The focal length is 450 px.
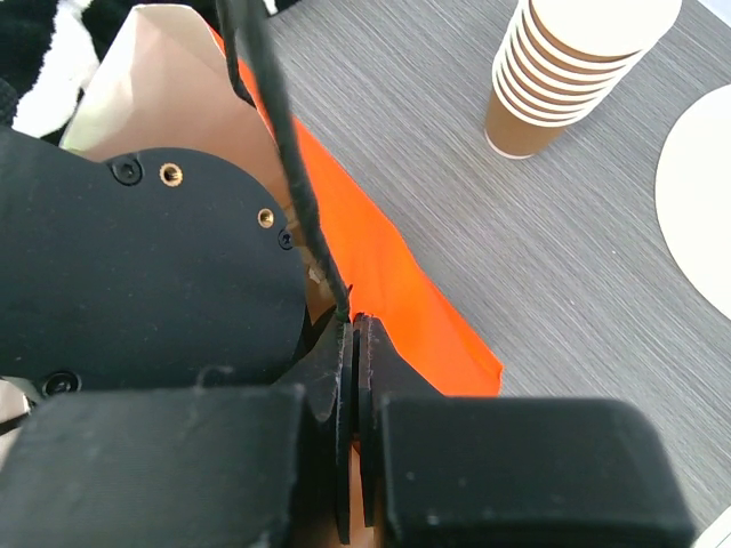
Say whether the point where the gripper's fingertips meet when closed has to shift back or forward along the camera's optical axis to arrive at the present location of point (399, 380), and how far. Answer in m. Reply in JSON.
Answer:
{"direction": "back", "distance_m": 0.060}

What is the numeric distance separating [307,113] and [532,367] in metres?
0.329

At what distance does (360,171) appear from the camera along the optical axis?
1.449 feet

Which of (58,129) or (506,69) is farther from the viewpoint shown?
(58,129)

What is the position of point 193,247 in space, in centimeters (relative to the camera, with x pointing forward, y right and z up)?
(10.9, -4.2, 0.6)

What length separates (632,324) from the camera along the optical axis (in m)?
0.407

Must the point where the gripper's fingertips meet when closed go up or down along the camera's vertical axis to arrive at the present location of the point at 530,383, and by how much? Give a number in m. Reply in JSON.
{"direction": "down", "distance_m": 0.080}

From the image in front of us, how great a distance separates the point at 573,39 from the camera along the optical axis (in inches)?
10.21

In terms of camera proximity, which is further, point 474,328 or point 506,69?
point 474,328

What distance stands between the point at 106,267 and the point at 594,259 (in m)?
0.419

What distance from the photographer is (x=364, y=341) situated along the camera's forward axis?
0.116m

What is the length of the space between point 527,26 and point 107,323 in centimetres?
29.5

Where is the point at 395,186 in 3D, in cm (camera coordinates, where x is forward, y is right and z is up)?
(43.8, 2.8, 8.5)

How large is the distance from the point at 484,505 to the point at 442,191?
422 mm

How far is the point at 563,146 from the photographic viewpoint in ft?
1.447

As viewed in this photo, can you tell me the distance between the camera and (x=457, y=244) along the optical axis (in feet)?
1.395

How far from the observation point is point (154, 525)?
29 mm

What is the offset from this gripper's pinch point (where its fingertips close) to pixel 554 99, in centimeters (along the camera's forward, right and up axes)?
(16.5, 13.6, 14.1)

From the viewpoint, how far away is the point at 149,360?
10.6 centimetres

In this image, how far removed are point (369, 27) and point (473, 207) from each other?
22.5 cm

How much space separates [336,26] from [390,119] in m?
0.123

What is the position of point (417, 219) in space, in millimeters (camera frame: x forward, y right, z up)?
(431, 48, 52)

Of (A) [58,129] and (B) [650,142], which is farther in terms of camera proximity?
(B) [650,142]

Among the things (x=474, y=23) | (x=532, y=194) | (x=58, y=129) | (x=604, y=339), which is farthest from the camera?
(x=474, y=23)

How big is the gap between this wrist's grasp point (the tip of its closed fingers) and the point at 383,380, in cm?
6.0

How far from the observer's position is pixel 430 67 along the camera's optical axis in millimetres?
462

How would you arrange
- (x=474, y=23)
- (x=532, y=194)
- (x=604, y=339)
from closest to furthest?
(x=604, y=339), (x=532, y=194), (x=474, y=23)
